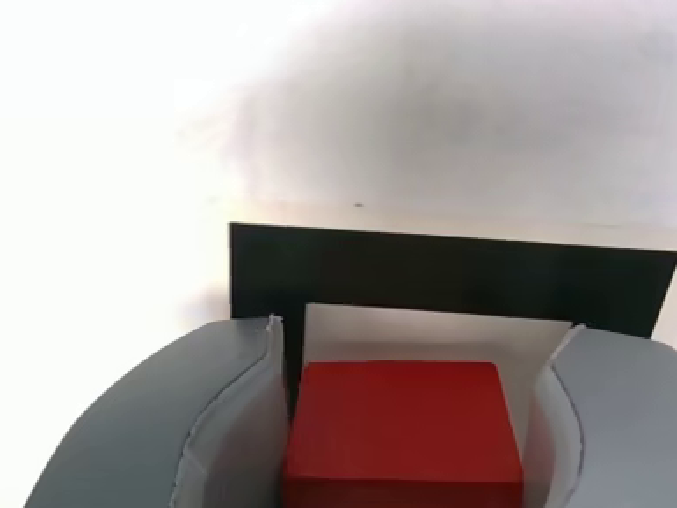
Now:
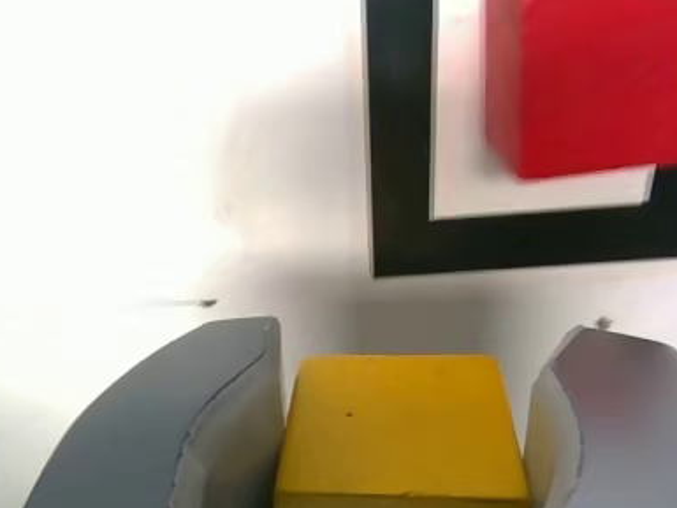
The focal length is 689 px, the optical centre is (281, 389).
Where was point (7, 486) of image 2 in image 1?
out of view
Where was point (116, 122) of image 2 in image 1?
out of view
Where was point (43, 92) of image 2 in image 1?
out of view
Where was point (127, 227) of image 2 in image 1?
out of view
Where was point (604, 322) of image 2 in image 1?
out of view
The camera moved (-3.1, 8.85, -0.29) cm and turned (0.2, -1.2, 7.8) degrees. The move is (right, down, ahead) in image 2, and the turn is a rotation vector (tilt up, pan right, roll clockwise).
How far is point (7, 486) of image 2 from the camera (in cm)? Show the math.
In image 1: out of view, so can't triangulate
Estimated depth ≈ 27.0 cm
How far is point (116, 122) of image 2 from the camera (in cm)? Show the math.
In image 1: out of view, so can't triangulate
Estimated depth ≈ 19.1 cm
